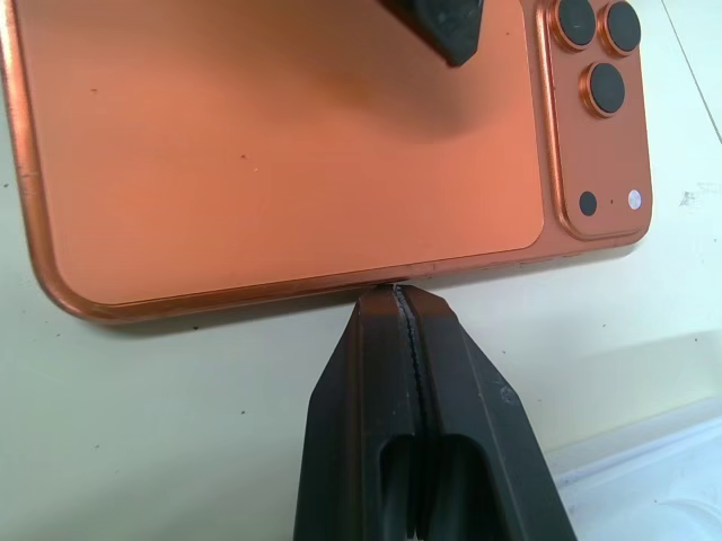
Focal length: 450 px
(1) Going by depth from the camera, is point x=18, y=74 the nearer one relative to point x=331, y=318?
A) Yes
B) No
Solution: A
(2) Of the two, point x=382, y=233 and point x=519, y=271, which one is farther back?
A) point x=382, y=233
B) point x=519, y=271
Solution: B
(3) If I'm looking through this camera, how far away is point x=130, y=422?
A) 4.8 inches
B) 3.2 inches
C) 2.2 inches
Solution: B
